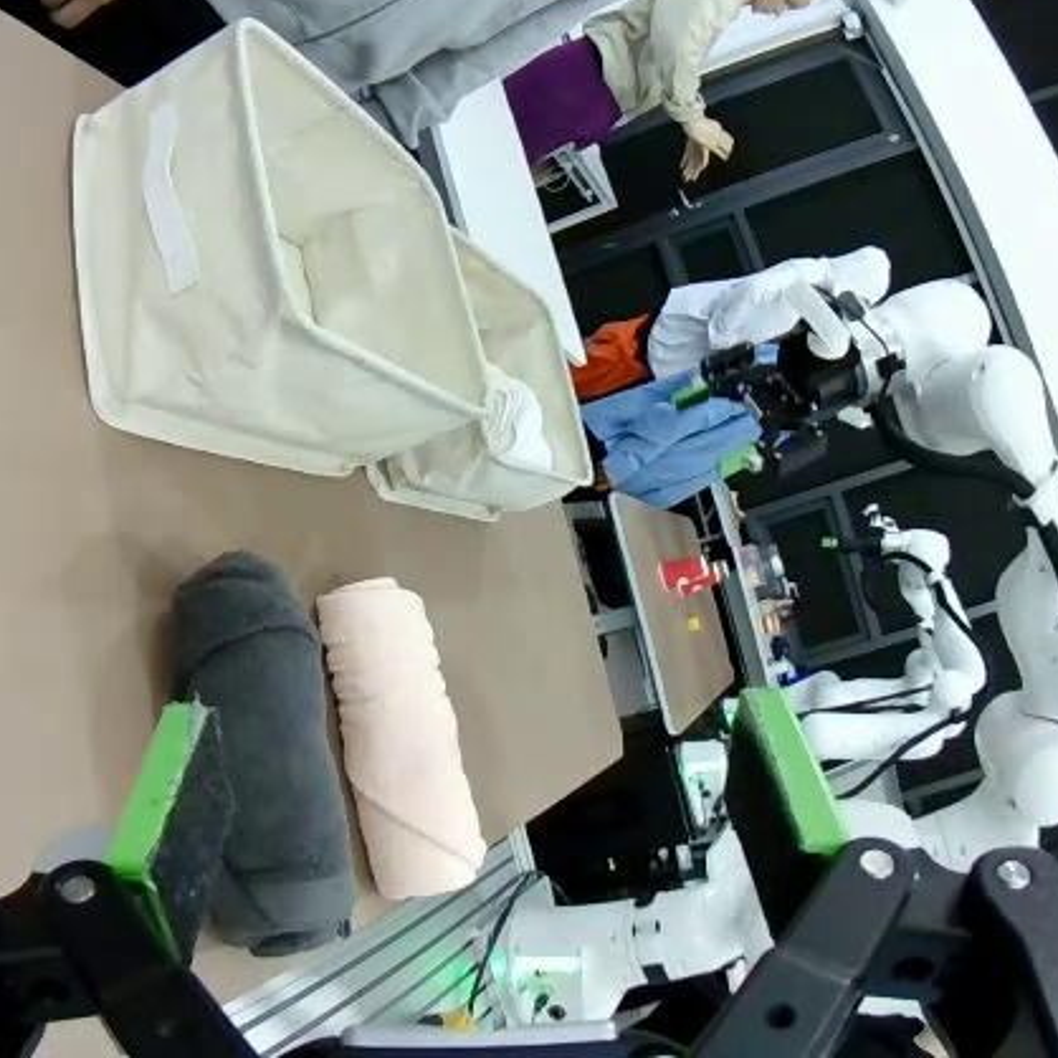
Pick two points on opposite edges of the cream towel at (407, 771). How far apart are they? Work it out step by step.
Real span: about 21.2 cm
Opposite edges: (365, 580), (434, 894)
Span in the image = sqrt((434 - 365)^2 + (894 - 580)^2) = 321 px
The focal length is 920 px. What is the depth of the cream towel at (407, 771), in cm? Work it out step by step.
Depth = focal length * real span / span in the image = 920 * 21.2 / 321 = 60.8 cm
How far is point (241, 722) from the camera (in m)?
0.430
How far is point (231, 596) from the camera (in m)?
0.450
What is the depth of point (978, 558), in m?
3.744
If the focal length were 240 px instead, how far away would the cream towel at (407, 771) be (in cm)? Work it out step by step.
Depth = focal length * real span / span in the image = 240 * 21.2 / 321 = 15.9 cm
